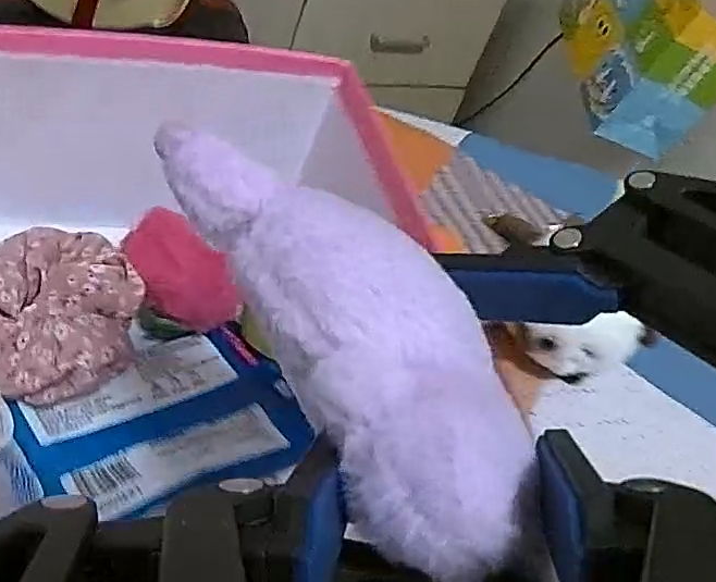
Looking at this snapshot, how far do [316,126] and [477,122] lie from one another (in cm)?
105.2

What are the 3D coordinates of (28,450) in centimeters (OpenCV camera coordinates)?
(-11.6, 5.6, 26.6)

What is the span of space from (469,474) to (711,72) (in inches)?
31.61

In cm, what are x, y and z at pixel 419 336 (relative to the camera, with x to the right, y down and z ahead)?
(1.1, 0.8, 15.1)

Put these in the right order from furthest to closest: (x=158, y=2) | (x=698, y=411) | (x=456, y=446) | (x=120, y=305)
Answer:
(x=158, y=2), (x=698, y=411), (x=120, y=305), (x=456, y=446)

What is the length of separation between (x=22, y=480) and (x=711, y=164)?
85.7 centimetres

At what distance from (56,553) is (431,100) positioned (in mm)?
1291

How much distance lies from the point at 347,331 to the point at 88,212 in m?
0.256

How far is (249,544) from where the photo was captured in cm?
10.4

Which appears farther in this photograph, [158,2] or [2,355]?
[158,2]

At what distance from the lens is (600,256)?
179 mm

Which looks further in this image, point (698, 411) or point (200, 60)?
point (698, 411)

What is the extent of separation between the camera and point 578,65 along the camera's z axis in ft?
3.081

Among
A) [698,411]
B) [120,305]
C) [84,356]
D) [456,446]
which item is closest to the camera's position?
[456,446]

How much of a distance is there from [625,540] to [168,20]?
0.777 meters

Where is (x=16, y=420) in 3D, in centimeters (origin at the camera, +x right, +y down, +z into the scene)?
(-12.3, 4.7, 27.1)

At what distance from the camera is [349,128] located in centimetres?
34.8

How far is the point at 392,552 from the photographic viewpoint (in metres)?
0.131

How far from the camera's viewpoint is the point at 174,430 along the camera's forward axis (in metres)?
0.299

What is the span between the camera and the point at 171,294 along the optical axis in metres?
0.317

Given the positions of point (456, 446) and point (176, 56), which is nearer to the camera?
point (456, 446)

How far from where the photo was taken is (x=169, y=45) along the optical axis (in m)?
0.317

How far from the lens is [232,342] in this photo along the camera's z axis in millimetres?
343
